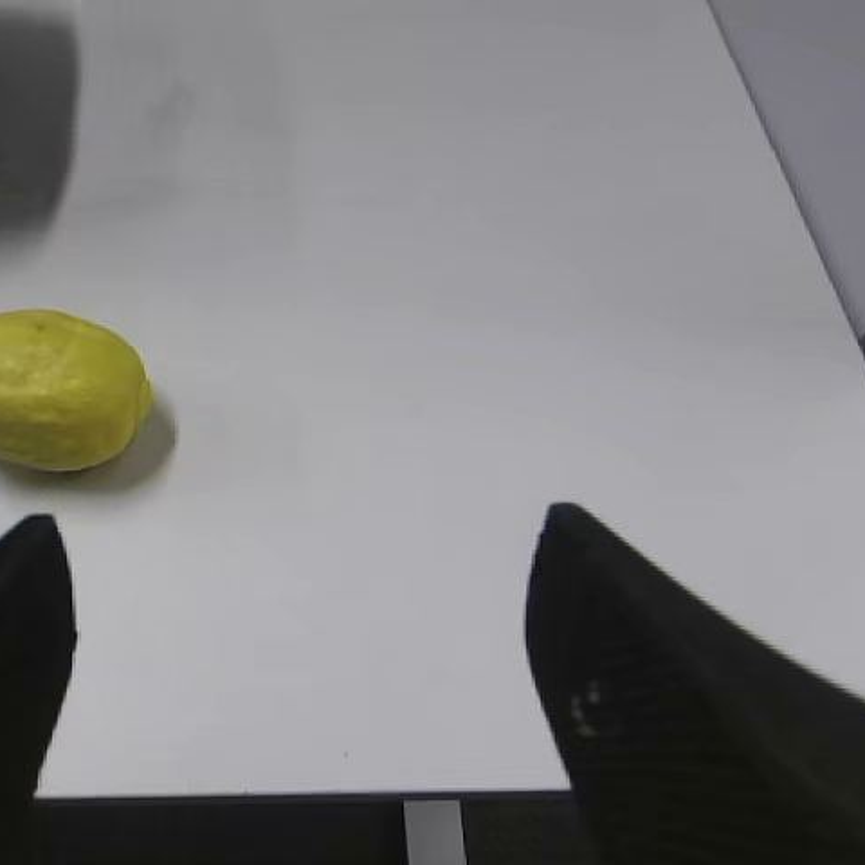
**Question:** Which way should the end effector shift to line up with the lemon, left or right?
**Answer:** The answer is left.

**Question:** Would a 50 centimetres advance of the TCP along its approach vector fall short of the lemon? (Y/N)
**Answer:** N

